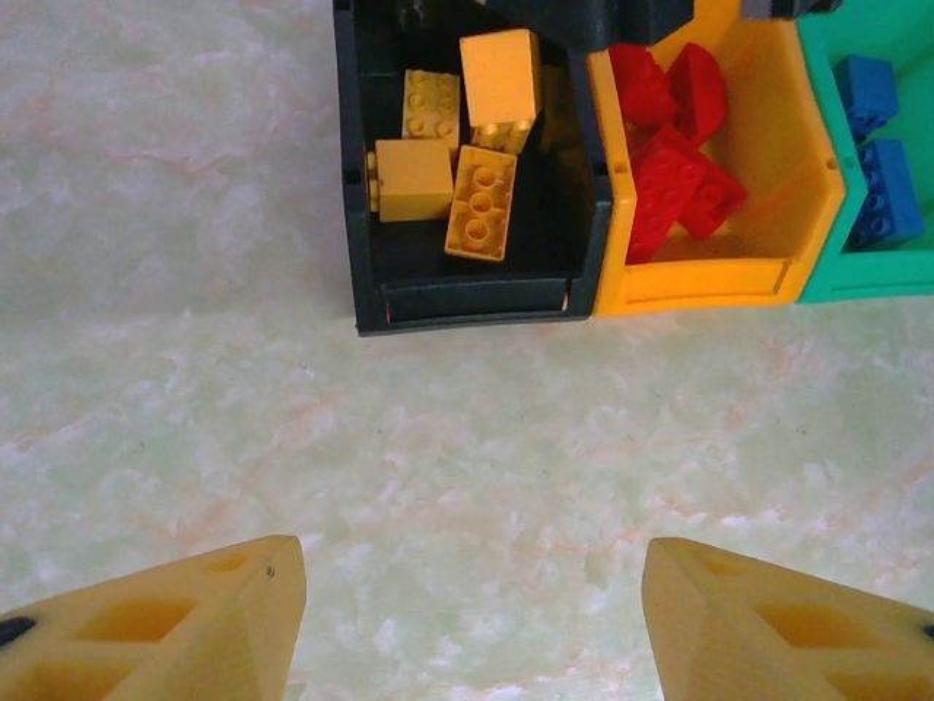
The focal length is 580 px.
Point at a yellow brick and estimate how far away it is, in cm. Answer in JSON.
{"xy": [477, 225], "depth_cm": 31.2}
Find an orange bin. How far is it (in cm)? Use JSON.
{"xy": [774, 146], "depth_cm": 31.2}
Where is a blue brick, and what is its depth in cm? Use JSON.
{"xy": [864, 79], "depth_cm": 36.1}
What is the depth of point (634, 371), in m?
0.327
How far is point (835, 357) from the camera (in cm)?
34.8
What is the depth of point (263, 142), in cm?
32.7
